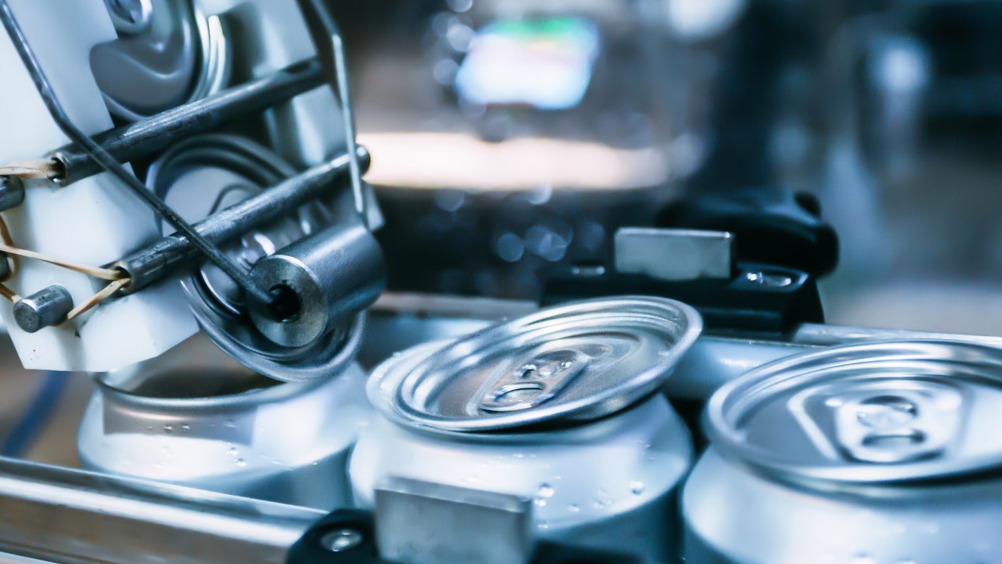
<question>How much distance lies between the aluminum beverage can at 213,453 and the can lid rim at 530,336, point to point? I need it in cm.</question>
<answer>about 6.5 centimeters</answer>
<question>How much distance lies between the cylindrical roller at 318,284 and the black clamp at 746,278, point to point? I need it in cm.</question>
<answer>about 8.7 centimeters</answer>
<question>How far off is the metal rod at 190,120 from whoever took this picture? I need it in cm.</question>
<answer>about 32.3 centimeters</answer>
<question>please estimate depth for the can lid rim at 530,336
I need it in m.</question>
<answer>about 0.318 meters</answer>
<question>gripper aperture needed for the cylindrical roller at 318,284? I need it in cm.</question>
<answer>about 1.7 centimeters</answer>
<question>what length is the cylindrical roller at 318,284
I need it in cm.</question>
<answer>about 2.7 centimeters</answer>
